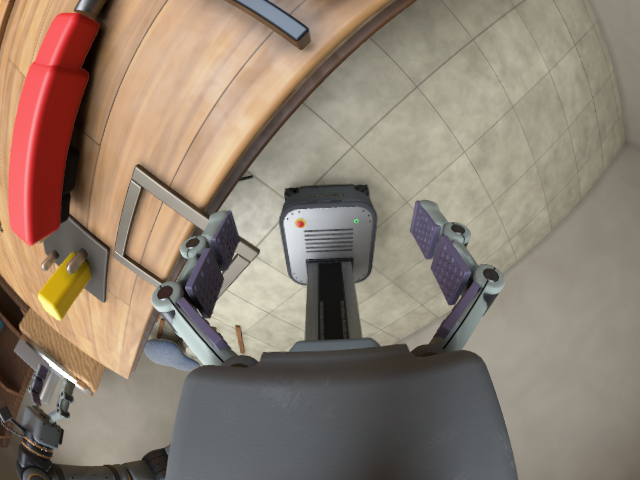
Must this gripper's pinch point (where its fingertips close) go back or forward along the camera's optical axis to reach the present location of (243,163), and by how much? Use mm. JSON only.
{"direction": "forward", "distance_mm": 161}

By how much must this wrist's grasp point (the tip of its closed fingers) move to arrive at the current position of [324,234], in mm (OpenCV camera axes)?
(17, -11, 886)

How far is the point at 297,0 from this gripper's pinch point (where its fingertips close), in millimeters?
209

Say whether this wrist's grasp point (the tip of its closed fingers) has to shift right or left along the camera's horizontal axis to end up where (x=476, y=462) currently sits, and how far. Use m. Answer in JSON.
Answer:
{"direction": "right", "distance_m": 0.027}

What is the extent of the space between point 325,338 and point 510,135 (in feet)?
4.53

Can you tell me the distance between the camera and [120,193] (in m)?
0.25

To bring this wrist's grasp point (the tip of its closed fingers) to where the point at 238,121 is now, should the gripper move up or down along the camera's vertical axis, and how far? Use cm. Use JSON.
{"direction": "up", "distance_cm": 10.8}

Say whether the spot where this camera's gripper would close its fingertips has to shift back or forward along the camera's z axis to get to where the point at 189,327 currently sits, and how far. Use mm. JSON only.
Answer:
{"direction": "back", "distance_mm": 67}

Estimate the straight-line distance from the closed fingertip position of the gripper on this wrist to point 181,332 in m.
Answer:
0.10

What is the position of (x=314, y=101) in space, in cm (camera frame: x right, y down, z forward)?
(-2.4, -59.5, 92.0)

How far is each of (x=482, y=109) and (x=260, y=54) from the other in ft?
3.99

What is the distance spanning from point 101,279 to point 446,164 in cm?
139.3

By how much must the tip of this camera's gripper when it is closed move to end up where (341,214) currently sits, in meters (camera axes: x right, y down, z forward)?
(0.084, -0.091, 0.831)

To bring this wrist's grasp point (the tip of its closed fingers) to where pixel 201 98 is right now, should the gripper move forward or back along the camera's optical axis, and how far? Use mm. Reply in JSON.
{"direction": "forward", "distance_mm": 57}

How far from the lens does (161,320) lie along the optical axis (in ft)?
6.09

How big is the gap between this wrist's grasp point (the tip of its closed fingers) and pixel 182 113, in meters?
0.20

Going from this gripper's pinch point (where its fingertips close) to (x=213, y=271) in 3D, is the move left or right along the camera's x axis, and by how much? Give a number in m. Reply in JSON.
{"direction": "left", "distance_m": 0.054}

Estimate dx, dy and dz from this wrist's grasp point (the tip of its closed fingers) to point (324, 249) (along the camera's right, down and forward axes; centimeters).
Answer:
(1.7, 5.4, 93.5)

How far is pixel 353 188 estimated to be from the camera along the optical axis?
1.05 meters

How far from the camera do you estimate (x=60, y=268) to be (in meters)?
0.25
